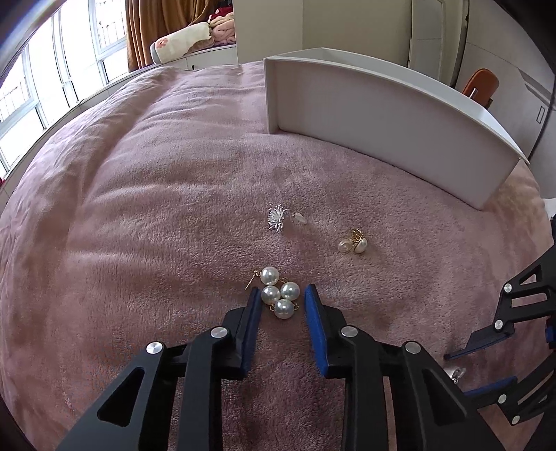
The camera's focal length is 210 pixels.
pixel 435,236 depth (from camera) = 0.155 m
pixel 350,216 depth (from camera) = 0.160 m
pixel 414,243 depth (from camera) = 0.151 m
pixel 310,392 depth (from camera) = 0.094 m
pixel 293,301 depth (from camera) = 0.124 m
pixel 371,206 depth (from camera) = 0.167 m
